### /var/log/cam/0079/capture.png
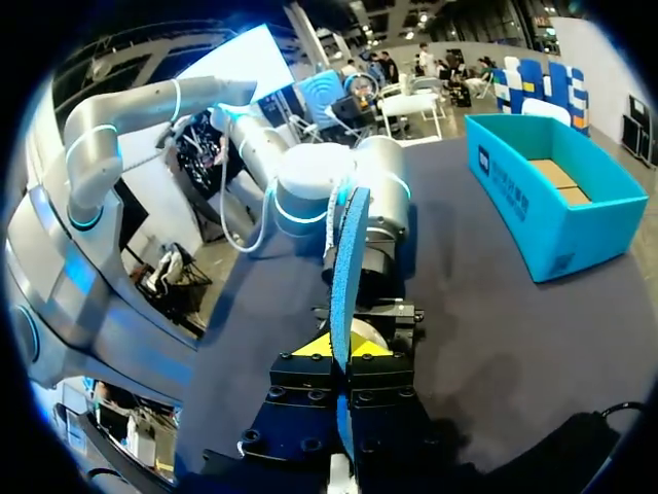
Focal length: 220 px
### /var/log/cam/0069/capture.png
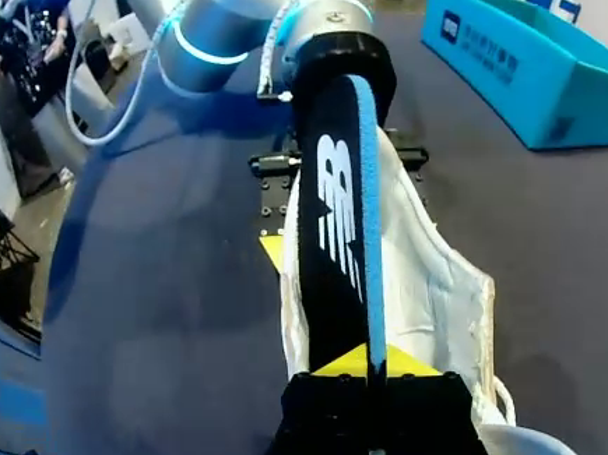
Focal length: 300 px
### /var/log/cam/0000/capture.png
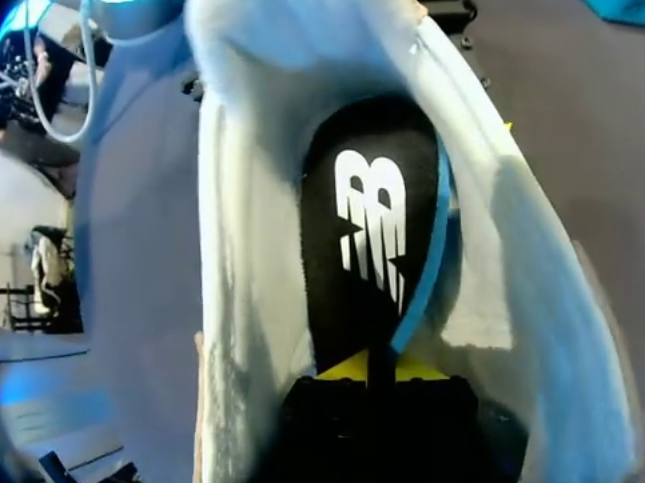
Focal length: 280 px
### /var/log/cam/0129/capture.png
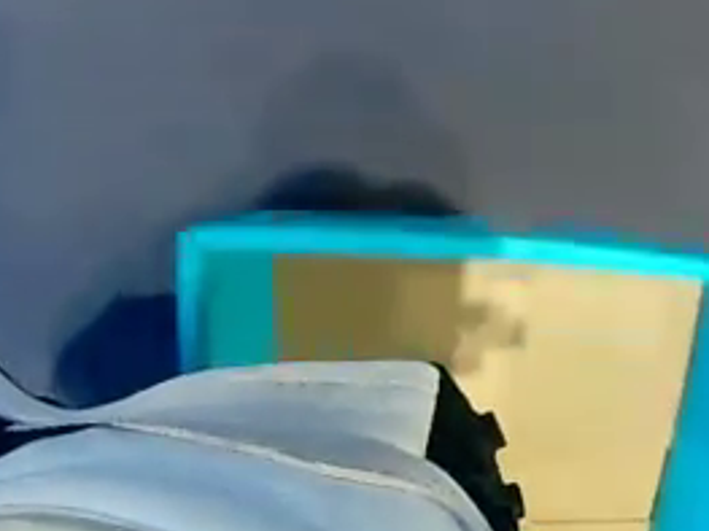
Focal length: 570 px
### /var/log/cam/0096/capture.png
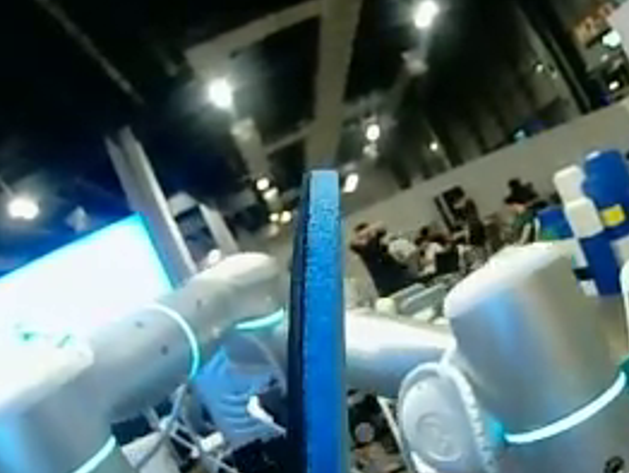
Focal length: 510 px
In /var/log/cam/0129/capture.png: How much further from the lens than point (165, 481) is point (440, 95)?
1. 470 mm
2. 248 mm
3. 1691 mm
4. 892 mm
2.
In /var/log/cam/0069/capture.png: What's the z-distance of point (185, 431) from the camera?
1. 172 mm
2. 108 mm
1.
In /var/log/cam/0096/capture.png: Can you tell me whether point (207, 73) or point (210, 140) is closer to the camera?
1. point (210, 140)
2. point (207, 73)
2.
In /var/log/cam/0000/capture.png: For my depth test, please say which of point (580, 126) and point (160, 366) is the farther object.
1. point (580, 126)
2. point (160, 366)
2.
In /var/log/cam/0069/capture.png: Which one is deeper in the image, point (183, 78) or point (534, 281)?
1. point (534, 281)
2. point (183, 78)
2.
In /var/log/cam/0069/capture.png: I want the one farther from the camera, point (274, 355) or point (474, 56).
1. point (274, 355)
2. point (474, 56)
2.
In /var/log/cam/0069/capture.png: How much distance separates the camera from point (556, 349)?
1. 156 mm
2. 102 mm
1.
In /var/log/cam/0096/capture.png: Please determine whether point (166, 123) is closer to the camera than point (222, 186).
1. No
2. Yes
2.
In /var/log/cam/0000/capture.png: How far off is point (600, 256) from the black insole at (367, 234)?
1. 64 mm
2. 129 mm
2.
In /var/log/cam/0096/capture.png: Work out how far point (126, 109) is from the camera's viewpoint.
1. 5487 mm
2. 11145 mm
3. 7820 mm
1.
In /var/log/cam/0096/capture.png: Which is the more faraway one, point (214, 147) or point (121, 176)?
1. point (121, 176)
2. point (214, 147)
2.
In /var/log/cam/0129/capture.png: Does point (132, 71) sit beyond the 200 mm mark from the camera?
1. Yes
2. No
1.
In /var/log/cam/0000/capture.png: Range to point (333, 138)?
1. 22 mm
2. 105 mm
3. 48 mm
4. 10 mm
2.
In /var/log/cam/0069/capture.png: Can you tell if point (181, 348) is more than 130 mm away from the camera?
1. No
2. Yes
2.
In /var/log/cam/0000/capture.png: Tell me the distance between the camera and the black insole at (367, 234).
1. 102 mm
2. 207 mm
1.
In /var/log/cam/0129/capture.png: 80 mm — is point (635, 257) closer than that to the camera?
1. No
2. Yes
1.
